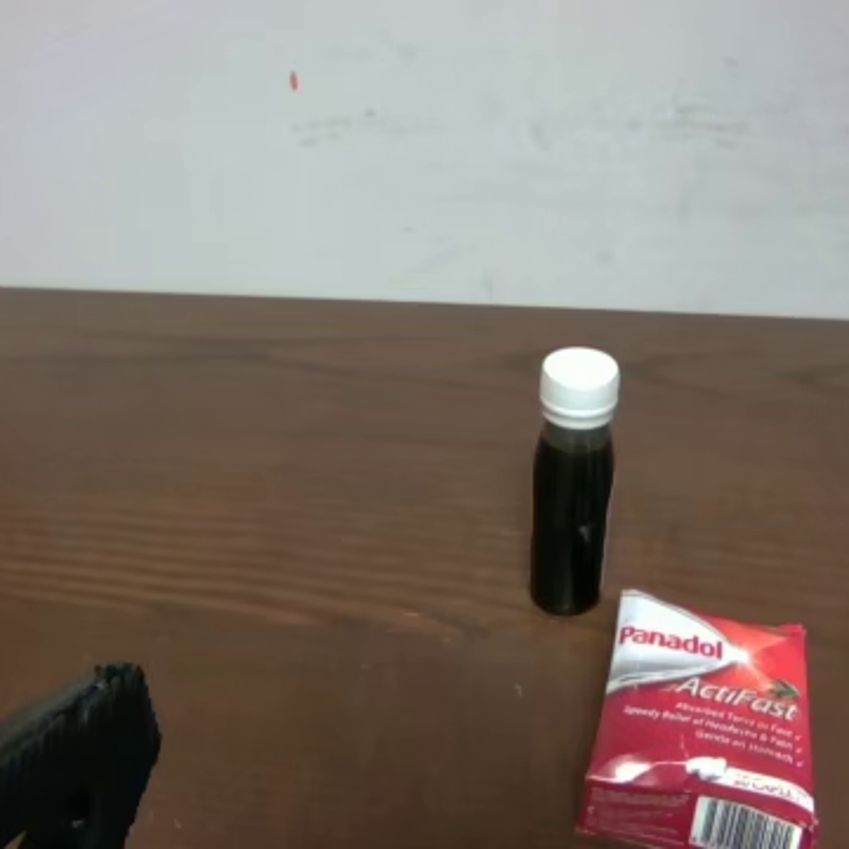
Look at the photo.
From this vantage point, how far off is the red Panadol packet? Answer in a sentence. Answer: The depth is 23 centimeters.
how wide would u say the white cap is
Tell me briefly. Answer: 3 centimeters or so.
